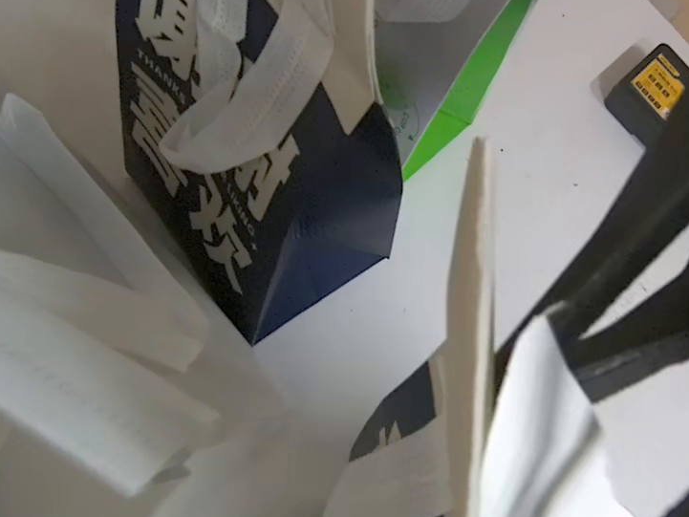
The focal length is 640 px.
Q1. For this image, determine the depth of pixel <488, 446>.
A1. About 3.5 in.

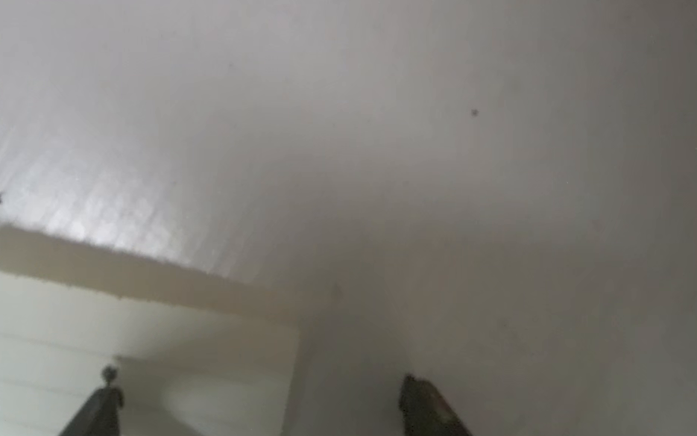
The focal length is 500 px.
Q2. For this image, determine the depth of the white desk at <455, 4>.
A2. About 3.6 in.

